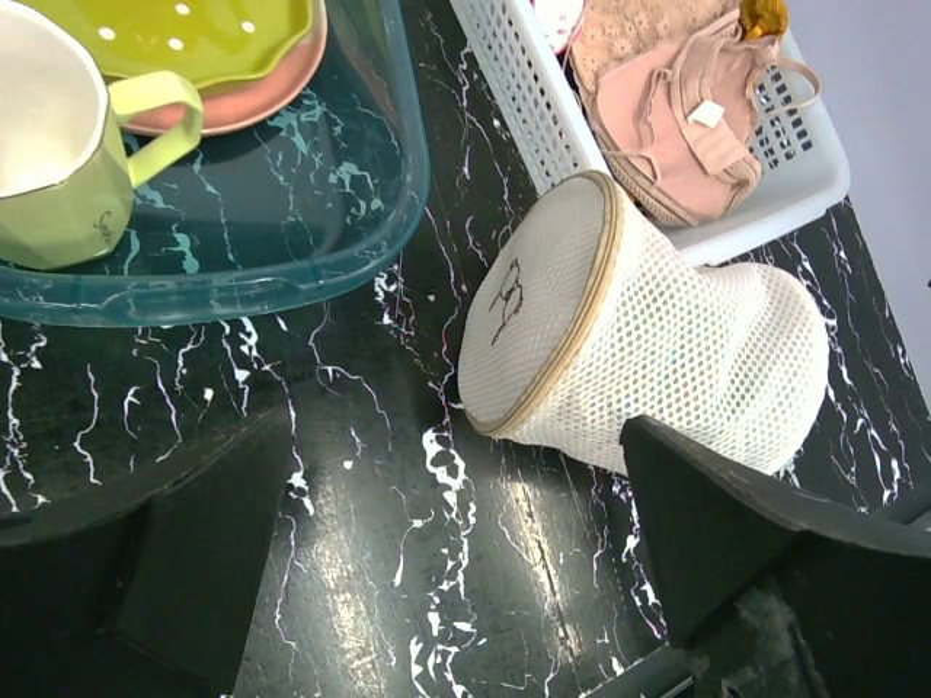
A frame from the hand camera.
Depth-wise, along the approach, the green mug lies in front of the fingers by 4.5 inches.
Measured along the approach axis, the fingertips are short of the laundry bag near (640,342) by 3.9 inches.
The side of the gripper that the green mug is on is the left.
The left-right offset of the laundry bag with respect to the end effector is 3.3 inches to the right.
